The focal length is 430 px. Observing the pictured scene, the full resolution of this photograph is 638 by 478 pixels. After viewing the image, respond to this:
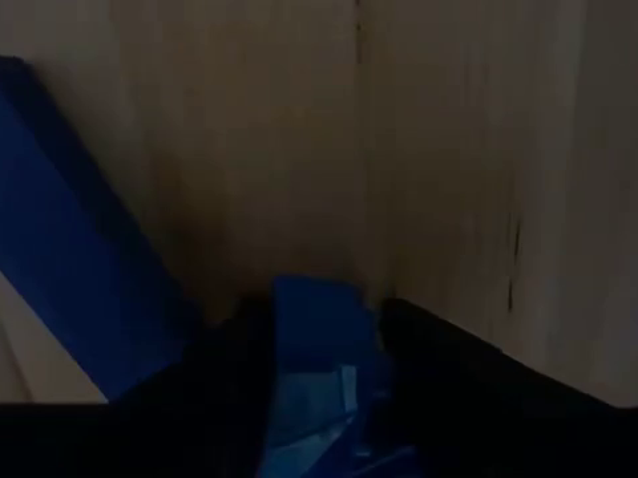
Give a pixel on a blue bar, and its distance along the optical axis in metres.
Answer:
[37,218], 0.076 metres

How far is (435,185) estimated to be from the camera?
9.5 cm

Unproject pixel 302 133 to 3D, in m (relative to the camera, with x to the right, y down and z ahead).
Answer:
(-0.004, -0.022, 0.089)

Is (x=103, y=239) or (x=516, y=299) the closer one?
(x=103, y=239)

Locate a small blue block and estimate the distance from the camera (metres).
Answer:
(317,348), 0.084 metres

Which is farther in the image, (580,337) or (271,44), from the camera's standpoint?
(580,337)

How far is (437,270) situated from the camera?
0.336 feet

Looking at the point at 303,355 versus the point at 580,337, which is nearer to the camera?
the point at 303,355

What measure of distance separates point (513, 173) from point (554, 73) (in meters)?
0.021

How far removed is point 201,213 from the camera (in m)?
0.093

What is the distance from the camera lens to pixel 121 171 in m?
0.088

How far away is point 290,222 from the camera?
9.5 centimetres

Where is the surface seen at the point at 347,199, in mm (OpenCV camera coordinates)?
(6, -9, 95)

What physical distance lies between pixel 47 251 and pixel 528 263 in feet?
0.341

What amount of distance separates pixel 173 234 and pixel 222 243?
11 mm

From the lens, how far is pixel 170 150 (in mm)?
88

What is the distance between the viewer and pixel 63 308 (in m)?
0.082

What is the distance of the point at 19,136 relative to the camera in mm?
72

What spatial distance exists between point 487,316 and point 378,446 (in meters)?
0.044
